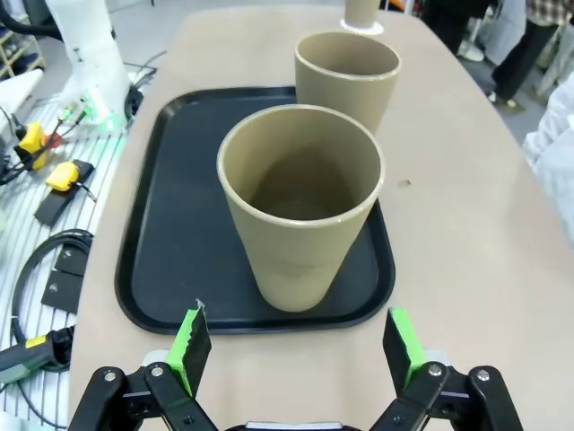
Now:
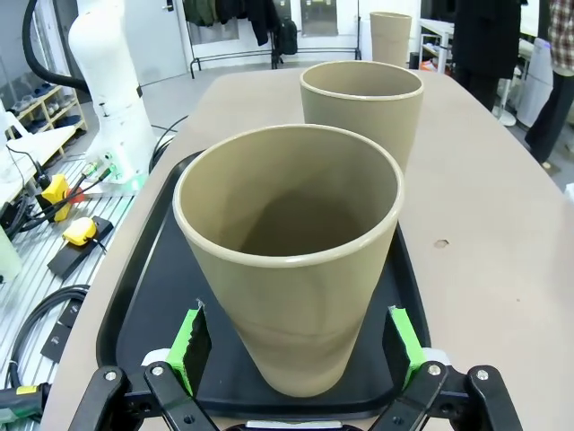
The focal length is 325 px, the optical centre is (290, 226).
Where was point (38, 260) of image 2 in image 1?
[22, 211]
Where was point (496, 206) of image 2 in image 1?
[455, 153]
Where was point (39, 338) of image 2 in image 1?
[35, 287]
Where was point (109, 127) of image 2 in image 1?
[84, 71]
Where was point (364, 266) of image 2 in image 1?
[357, 223]
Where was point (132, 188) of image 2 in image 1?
[108, 127]
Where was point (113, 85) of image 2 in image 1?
[87, 31]
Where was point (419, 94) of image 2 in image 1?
[397, 73]
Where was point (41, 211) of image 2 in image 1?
[20, 162]
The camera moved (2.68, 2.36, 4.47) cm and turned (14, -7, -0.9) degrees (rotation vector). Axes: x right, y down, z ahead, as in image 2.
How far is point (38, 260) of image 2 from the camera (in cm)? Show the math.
Same point in image 1: (22, 211)
Lens distortion: too large to triangulate
Depth by eye ≈ 51.8 cm
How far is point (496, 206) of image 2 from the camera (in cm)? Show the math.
Same point in image 1: (455, 153)
Lens distortion: too large to triangulate
Depth by eye ≈ 33.7 cm
